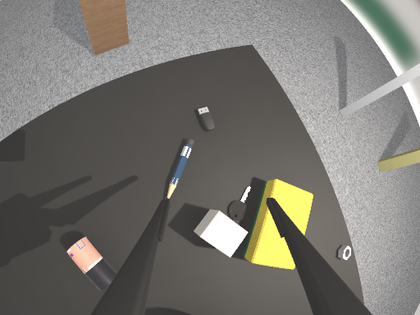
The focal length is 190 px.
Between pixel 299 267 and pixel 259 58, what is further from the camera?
pixel 259 58

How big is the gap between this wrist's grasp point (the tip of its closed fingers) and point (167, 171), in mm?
132

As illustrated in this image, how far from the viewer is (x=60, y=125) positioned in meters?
0.217

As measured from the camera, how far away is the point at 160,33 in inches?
42.55

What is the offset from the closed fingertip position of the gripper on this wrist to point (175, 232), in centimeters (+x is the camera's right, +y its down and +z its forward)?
(-4.9, 6.5, 10.1)

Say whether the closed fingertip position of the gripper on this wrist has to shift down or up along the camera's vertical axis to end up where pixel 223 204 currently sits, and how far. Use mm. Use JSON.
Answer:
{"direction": "down", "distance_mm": 33}

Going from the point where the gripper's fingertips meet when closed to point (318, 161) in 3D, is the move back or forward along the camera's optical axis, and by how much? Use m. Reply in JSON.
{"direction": "forward", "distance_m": 0.182}

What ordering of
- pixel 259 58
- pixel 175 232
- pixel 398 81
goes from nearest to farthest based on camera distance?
pixel 175 232
pixel 259 58
pixel 398 81

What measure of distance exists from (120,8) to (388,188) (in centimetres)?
261.2

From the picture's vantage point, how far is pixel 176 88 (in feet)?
0.895

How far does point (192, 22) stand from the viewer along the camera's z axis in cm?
117.1

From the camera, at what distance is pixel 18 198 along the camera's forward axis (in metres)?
0.176

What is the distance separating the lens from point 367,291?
1.052m

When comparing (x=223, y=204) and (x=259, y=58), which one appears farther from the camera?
(x=259, y=58)

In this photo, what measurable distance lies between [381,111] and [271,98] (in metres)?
2.412

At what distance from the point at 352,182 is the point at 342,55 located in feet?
4.894

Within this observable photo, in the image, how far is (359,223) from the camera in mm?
1149

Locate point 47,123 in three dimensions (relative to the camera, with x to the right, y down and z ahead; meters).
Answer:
(-0.239, -0.049, 0.211)

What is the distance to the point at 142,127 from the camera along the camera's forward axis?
0.811ft

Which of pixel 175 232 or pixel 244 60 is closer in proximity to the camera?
pixel 175 232

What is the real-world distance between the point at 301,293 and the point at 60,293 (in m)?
0.377

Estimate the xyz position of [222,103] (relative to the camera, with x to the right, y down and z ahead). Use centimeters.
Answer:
(1.8, -8.1, 28.5)

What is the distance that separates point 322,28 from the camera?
1.682 metres

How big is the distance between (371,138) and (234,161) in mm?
1918

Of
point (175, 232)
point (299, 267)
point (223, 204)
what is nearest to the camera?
point (299, 267)

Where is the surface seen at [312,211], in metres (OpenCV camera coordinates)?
(0.172, 0.090, 0.284)

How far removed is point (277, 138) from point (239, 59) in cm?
15.9
